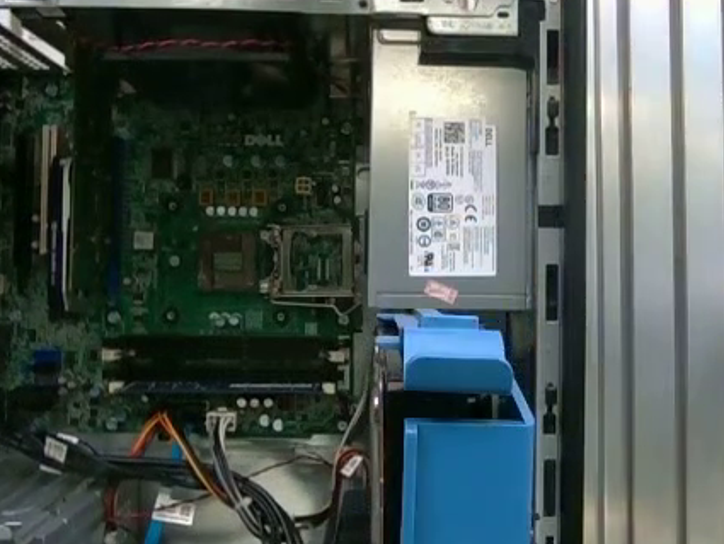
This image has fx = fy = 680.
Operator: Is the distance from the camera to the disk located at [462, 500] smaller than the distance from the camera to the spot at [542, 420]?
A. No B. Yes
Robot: B. Yes
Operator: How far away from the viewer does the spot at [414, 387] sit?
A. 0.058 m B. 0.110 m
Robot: B. 0.110 m
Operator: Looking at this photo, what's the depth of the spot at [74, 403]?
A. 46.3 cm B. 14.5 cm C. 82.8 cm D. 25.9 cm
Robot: A. 46.3 cm
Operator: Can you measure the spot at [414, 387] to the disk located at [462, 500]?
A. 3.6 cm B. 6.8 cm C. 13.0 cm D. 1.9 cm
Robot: D. 1.9 cm
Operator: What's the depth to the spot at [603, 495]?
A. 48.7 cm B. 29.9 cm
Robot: A. 48.7 cm
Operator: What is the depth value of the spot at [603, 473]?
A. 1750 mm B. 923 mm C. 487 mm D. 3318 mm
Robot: C. 487 mm
